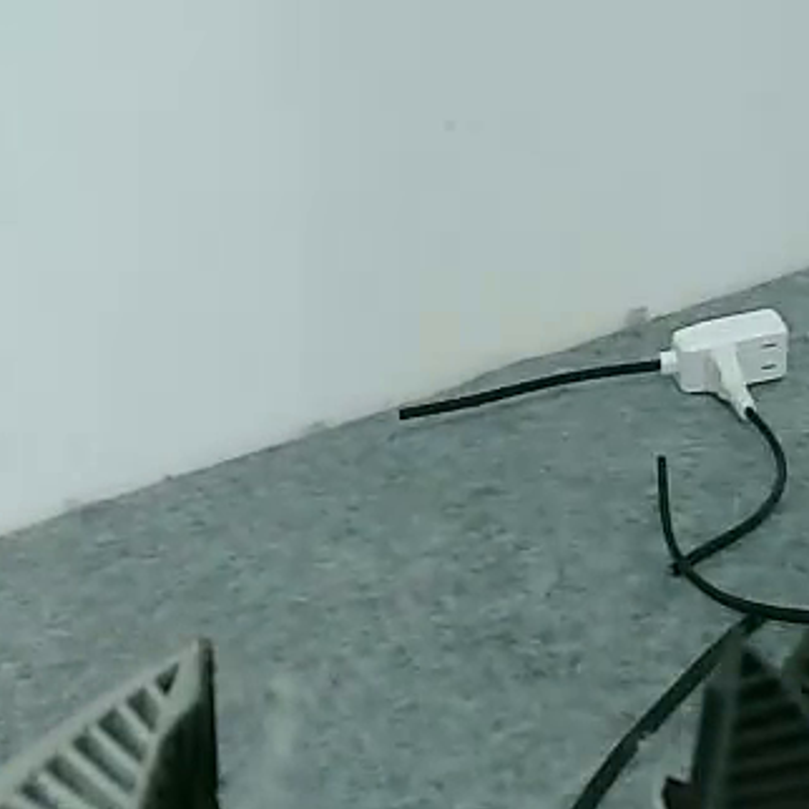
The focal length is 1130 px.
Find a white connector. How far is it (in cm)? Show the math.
Position in the image: (717, 358)
Endpoints: (693, 391), (773, 311)
Size in the image = √((773 - 693)² + (391 - 311)²) = 113 px
Real size ≈ 5.0 cm
Distance = focal length × real size / size in the image = 1130 × 5.0 / 113 = 50.0 cm
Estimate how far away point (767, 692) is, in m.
0.111
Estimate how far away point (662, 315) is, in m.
0.628
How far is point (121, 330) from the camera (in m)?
0.502
